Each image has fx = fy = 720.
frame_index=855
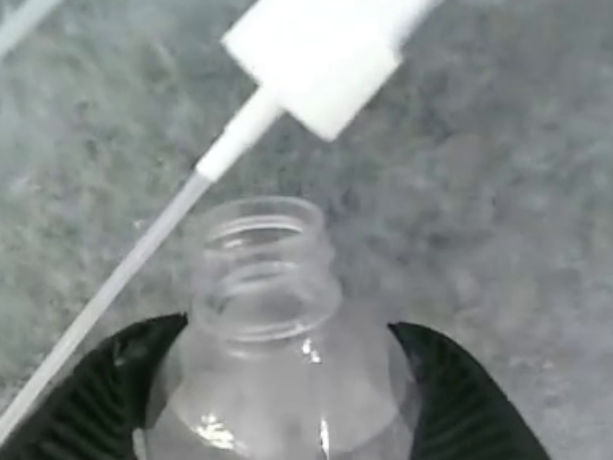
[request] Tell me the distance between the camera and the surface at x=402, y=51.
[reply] 12.1 cm
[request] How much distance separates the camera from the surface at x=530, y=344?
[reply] 14.4 cm
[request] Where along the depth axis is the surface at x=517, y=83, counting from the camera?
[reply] 12.4 cm
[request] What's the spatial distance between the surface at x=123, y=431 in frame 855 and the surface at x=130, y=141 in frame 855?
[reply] 5.0 cm
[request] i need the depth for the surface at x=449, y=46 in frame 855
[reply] 12.1 cm
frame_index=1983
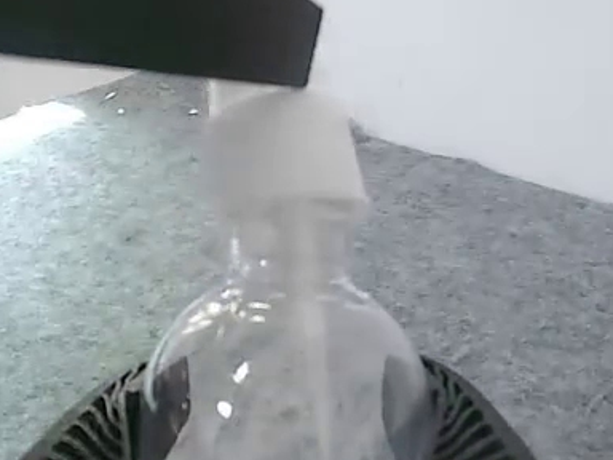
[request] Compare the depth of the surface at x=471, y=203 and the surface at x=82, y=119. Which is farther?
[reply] The surface at x=82, y=119
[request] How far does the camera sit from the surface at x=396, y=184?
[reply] 48.4 cm
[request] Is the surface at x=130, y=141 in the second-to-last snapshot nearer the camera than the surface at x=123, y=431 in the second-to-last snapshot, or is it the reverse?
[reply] The surface at x=123, y=431 in the second-to-last snapshot
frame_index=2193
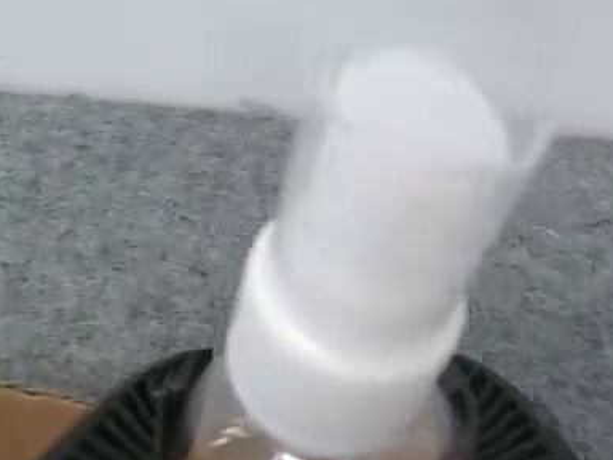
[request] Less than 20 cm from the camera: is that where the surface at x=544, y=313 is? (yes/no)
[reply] No
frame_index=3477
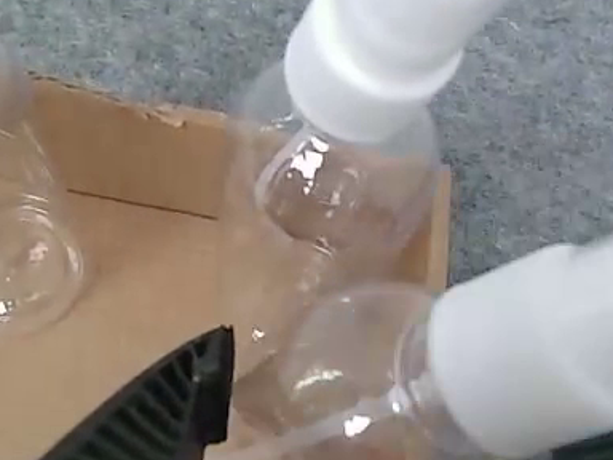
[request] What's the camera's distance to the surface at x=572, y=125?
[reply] 34.7 cm
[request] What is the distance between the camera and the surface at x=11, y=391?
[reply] 25.9 cm
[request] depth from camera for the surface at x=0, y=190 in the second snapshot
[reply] 50.4 cm
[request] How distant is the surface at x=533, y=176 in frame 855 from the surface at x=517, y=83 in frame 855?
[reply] 1.8 cm
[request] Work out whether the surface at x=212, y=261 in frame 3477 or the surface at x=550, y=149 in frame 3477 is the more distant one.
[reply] The surface at x=550, y=149 in frame 3477
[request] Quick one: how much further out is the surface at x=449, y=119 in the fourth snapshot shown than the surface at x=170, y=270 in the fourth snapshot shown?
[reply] 5.9 cm
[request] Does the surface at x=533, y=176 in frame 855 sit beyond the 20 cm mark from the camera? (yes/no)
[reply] No
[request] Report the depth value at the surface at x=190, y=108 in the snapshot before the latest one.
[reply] 29.1 cm
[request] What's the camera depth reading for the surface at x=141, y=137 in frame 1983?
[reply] 56.4 cm
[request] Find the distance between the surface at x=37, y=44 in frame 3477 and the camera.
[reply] 33.4 cm
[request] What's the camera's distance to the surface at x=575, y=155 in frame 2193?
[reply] 31.0 cm
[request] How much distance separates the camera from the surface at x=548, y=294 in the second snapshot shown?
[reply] 37.4 cm
